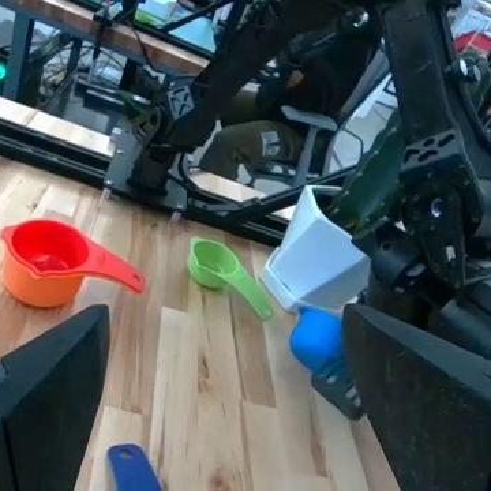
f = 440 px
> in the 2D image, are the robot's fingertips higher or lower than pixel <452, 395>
higher
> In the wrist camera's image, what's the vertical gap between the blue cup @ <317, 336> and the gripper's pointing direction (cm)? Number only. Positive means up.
-19.9
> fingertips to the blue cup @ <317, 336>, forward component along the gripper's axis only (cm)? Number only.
32.5
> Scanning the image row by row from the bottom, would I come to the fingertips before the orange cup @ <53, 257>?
yes
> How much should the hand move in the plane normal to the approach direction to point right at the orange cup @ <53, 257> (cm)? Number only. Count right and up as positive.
(-15.7, -11.3)
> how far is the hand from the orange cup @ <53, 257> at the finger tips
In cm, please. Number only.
39.2
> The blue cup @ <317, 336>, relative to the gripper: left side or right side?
right
